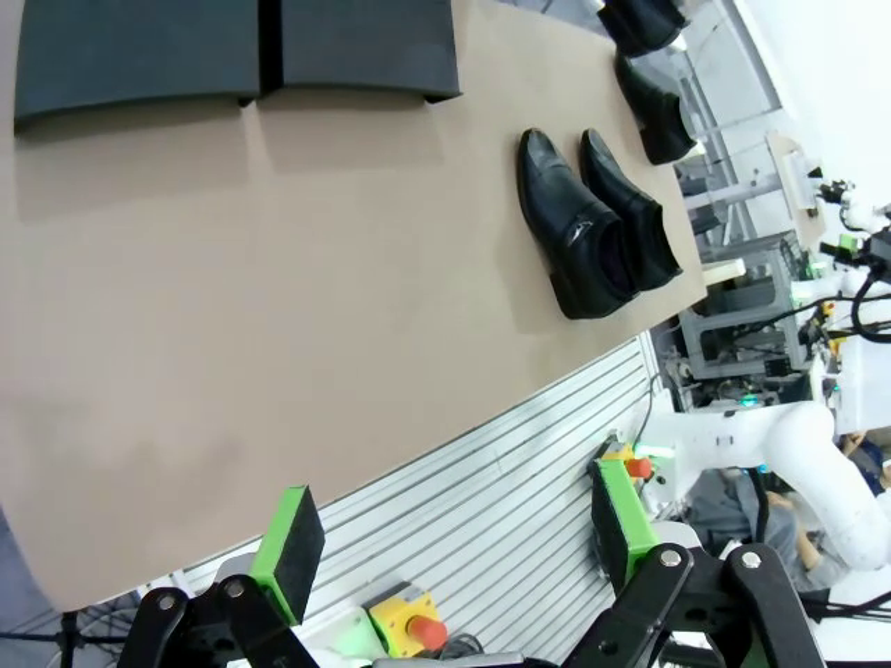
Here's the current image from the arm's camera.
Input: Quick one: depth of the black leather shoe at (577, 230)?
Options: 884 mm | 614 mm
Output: 614 mm
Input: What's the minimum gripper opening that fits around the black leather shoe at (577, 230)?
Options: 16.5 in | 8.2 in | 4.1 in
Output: 4.1 in
